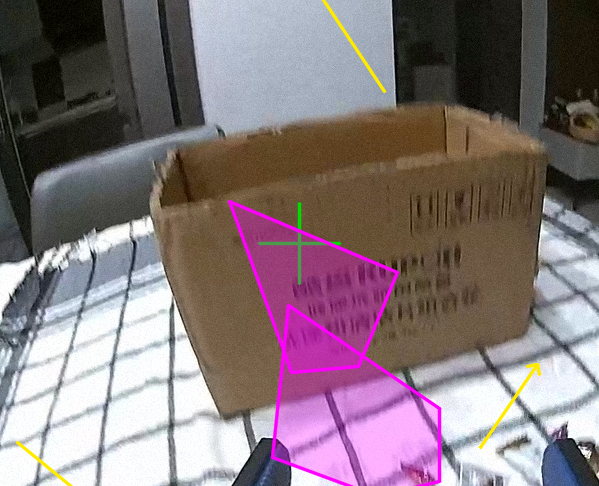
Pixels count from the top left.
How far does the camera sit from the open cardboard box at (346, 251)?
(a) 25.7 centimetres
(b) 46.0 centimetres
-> a
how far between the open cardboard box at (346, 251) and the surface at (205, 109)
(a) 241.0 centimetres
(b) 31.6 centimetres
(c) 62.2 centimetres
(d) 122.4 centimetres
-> d
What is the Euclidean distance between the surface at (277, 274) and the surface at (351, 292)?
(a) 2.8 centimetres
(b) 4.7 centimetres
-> b
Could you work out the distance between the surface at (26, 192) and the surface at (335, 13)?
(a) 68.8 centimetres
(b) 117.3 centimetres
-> b
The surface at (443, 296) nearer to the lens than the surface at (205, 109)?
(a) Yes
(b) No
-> a
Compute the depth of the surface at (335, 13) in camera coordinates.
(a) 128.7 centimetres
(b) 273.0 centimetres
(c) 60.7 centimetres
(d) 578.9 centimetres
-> a
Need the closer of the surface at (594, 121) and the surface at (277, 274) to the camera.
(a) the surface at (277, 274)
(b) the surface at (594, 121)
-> a
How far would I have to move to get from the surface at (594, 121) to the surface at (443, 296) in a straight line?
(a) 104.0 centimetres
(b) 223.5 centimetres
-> b
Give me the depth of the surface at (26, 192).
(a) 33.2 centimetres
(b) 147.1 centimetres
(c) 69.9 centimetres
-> b
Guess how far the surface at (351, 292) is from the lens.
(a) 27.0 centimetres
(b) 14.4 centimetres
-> a
